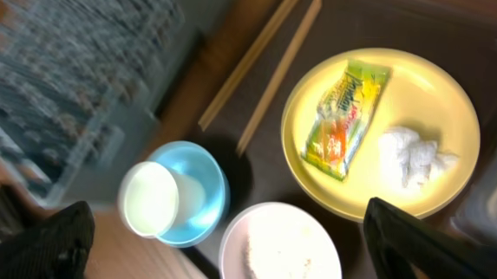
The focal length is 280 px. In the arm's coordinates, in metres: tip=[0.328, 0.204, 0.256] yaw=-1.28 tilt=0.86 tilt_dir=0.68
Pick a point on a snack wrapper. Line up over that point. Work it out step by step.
Snack wrapper: at (349, 100)
Going straight down, the gripper lands at: (311, 225)
Error right in the image ≈ 0.053 m
Error up in the image ≈ 0.136 m
Image right, in the arm's axes = (cos(yaw), sin(yaw)) = (cos(-1.28), sin(-1.28)) = (0.287, -0.958)
Image up, in the arm's axes = (-sin(yaw), cos(yaw)) = (0.958, 0.287)
Move = error right · image right + error up · image up = 0.053 · (0.287, -0.958) + 0.136 · (0.958, 0.287) = (0.145, -0.012) m
Target = tip + move = (0.328, 0.204) + (0.145, -0.012) = (0.473, 0.192) m
Distance to move = √(0.145² + (-0.012)²) = 0.145 m
Lined up before the move (within 0.02 m)? 0.145 ≥ 0.02, so no
